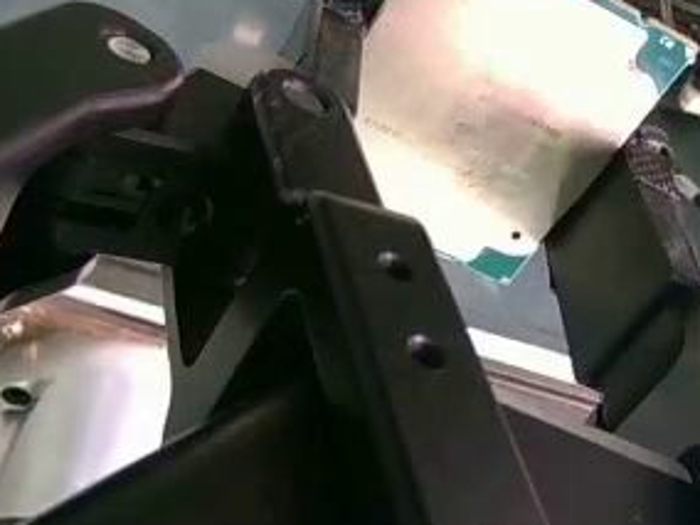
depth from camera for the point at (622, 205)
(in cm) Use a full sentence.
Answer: The camera is separated from the point at (622, 205) by 14.3 cm.
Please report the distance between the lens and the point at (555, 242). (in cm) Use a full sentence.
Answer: Along the camera's viewing axis, the point at (555, 242) is 15.7 cm out.
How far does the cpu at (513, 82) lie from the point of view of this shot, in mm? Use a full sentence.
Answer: The cpu at (513, 82) lies at roughly 142 mm from the camera.
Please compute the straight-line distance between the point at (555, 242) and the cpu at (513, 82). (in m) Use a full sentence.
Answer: A string stretched from the point at (555, 242) to the cpu at (513, 82) would measure 0.029 m.
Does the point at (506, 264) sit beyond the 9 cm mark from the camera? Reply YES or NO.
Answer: YES.
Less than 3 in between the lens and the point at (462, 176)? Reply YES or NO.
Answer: NO.
